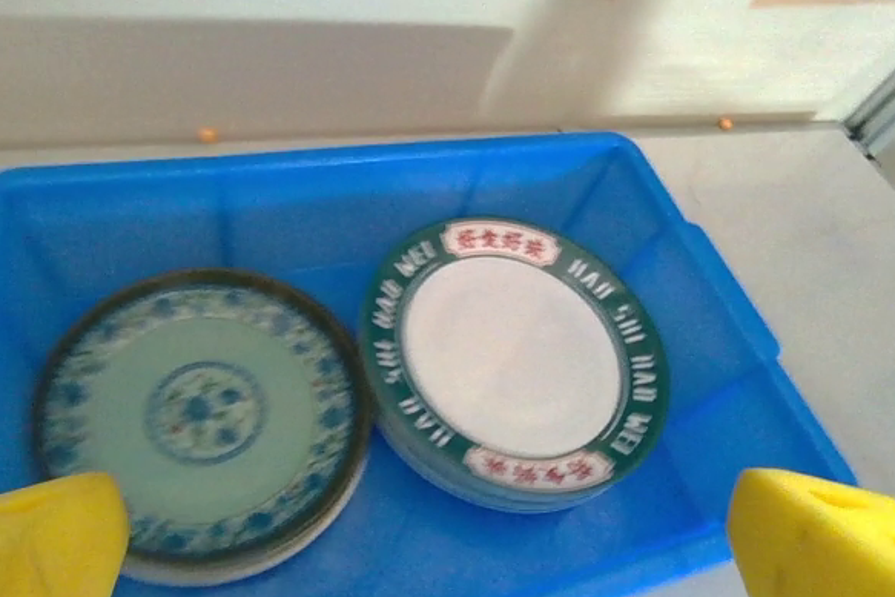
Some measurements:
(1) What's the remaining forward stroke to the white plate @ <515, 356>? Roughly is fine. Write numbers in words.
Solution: Two hundred thirty-three millimetres
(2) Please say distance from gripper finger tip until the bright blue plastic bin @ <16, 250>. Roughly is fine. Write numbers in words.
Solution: Two hundred fifty-seven millimetres
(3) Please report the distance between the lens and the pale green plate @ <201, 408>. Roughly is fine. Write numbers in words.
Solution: Two hundred eighty-nine millimetres
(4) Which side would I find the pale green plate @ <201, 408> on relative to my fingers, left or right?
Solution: Left
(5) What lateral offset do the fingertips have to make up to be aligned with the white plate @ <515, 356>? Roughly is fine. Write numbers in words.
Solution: Right: fifty-six millimetres
